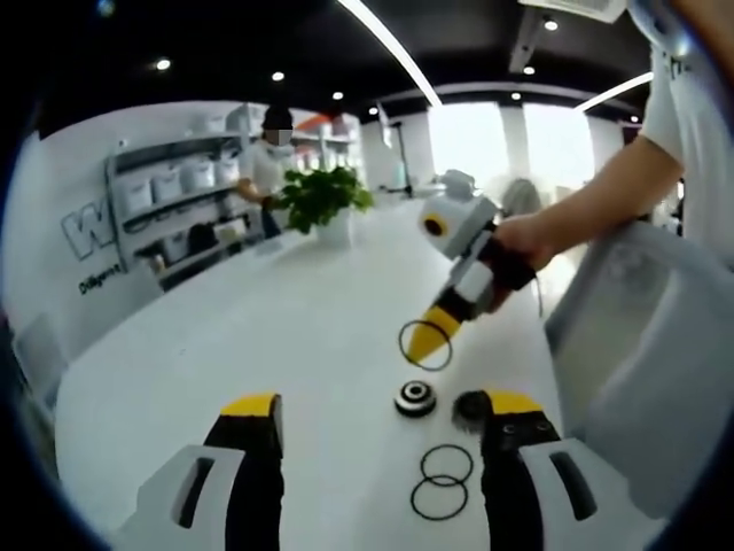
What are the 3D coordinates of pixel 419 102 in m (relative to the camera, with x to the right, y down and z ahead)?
(0.948, -3.842, 4.140)

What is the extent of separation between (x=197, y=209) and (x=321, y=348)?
2.691 metres

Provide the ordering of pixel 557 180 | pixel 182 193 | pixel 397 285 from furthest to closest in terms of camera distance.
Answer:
pixel 557 180 > pixel 182 193 > pixel 397 285

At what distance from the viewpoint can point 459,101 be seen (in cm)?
379.1

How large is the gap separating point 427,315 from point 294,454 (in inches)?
7.16

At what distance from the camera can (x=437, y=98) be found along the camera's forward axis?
3646 mm

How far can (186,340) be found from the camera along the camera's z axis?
39.3 cm

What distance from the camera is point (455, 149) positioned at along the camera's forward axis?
427.3cm

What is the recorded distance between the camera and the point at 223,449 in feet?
0.180

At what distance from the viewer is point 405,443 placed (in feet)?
0.607

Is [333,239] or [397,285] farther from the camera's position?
[333,239]

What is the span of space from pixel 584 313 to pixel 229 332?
0.587 meters

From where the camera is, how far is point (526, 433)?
63mm

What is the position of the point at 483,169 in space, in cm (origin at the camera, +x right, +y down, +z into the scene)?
(217.1, -226.1, 417.3)

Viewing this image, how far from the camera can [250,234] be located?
2.321 metres

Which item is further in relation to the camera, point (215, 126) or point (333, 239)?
point (215, 126)

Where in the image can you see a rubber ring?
(427, 367)

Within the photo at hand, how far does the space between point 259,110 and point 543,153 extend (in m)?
4.899
